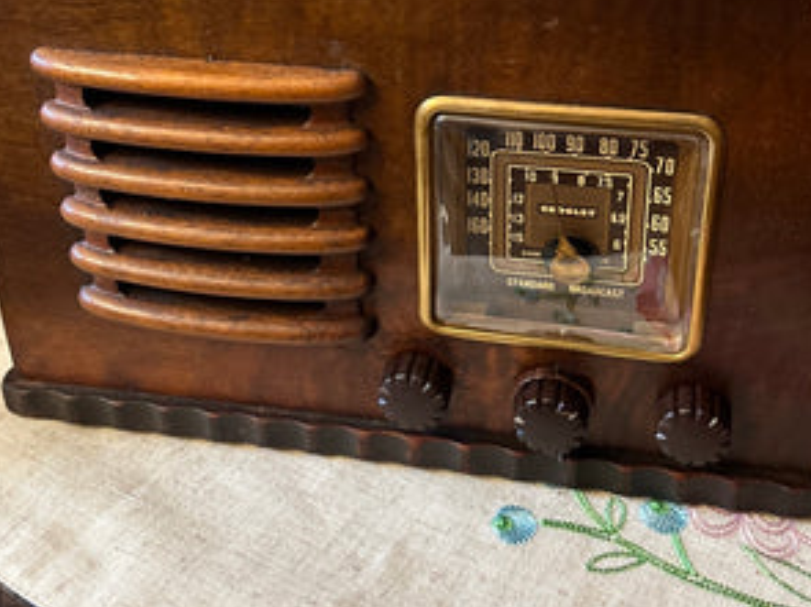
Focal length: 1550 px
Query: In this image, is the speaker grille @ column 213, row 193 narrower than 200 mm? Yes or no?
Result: yes
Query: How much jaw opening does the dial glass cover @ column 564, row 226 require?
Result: The dial glass cover @ column 564, row 226: about 96 mm.
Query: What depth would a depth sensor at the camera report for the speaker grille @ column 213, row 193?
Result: Looks like 519 mm.
